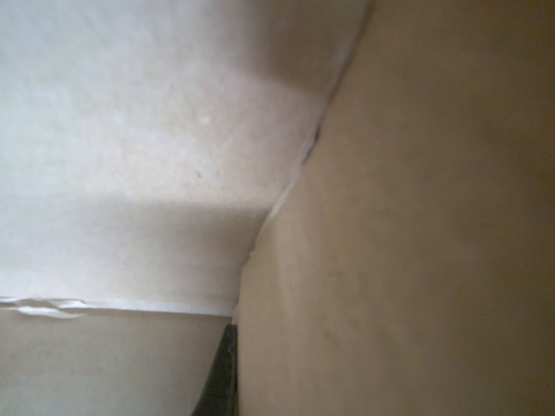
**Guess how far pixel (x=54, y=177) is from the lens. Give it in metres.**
0.054 metres

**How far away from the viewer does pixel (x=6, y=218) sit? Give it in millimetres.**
61 millimetres

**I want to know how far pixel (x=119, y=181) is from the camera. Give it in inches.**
2.3 inches

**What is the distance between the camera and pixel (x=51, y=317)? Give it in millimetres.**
112 millimetres

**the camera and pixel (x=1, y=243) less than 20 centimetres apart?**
yes

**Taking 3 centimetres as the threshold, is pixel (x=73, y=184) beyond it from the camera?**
yes

